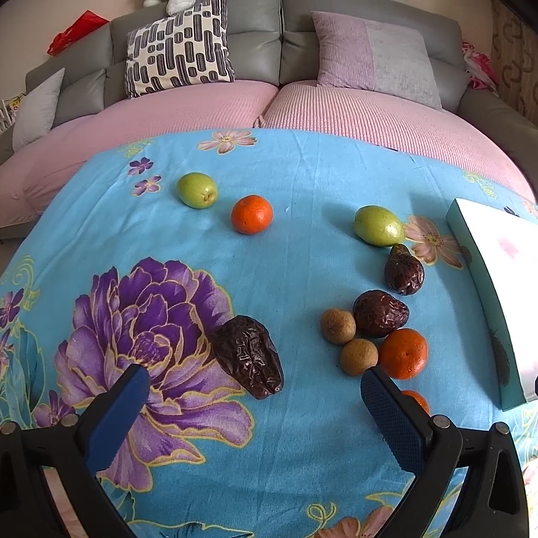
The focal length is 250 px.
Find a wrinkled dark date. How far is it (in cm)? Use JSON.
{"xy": [247, 356], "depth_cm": 14.8}
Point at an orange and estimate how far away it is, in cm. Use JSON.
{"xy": [402, 354], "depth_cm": 14.3}
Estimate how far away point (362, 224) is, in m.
0.21
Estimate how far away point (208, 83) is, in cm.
59.9
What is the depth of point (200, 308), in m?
0.19
